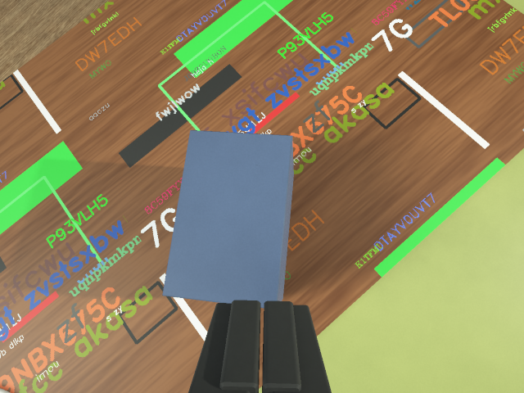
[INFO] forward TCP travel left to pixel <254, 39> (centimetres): 23
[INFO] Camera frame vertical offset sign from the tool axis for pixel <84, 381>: down
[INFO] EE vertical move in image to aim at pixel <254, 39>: up
